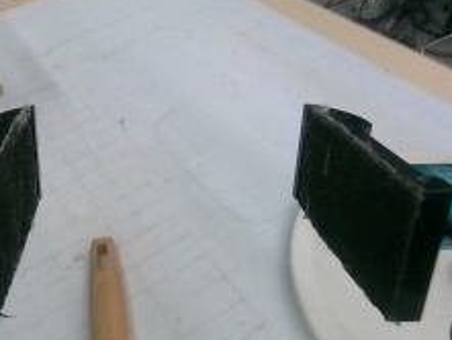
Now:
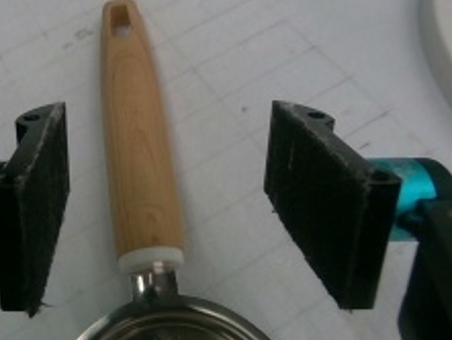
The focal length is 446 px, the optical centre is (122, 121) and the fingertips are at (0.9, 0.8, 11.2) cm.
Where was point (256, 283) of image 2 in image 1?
out of view
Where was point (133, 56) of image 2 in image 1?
[109, 285]
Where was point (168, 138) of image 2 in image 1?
out of view
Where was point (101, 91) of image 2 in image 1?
[89, 308]
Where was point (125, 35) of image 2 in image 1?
[105, 266]
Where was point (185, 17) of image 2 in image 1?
[144, 248]
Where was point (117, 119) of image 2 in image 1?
[98, 333]
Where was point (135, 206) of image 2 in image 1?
out of view
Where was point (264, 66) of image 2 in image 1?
[192, 288]
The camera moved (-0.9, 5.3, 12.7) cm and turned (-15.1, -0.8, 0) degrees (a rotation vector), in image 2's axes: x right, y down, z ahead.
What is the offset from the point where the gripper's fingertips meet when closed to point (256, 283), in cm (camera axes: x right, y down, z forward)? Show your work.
In image 1: out of view, so can't triangulate
Estimated depth ≈ 13.9 cm
Right of the camera = (x − centre x) × depth ÷ focal length = (256 − 122) × 13.9 ÷ 446 = 4.2 cm
Down from the camera = (y − centre y) × depth ÷ focal length = (283 − 121) × 13.9 ÷ 446 = 5.0 cm
Offset = (right, down, depth) − fingertips = (4.2, 5.0, 13.9) − (0.9, 0.8, 11.2) = (3.3, 4.2, 2.7) cm
Between the fingers? no
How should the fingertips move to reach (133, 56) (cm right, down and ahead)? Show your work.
In image 1: (109, 285)
Lens distortion: small
Corrected for the turn = (109, 285) rotated by (15.1, 0.8, 0) degrees = (116, 161)
Disparity in y = 161 − 56 = 105 px
Pixels from centre = 161 − 121 = 40 px
Depth = (focal length × move down − pixels from centre × move ahead) ÷ disparity = (446 × 5.3 − 40 × 12.7) ÷ 105 = (2363.8 − 508) ÷ 105 = 1855.8 ÷ 105 = 17.7 cm
Right of the camera = (x − centre x) × depth ÷ focal length = (133 − 122) × 17.7 ÷ 446 = 0.4 cm
Down from the camera = (y − centre y) × depth ÷ focal length = (56 − 121) × 17.7 ÷ 446 = -2.6 cm
Offset = (right, down, depth) − fingertips = (0.4, -2.6, 17.7) − (0.9, 0.8, 11.2) = (-0.5, -3.4, 6.5) cm
Between the fingers? no
